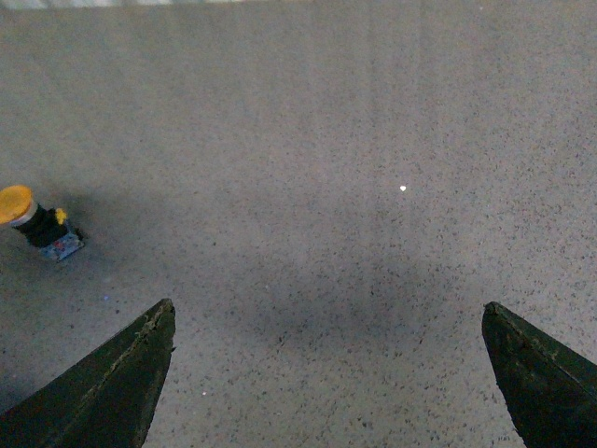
How far must you still advance to be level with the button at (36, 224)?
Answer: 19.8 centimeters.
how far left or right do the fingers have to go to be in line with the button at (36, 224)
Answer: Left 23.3 centimeters.
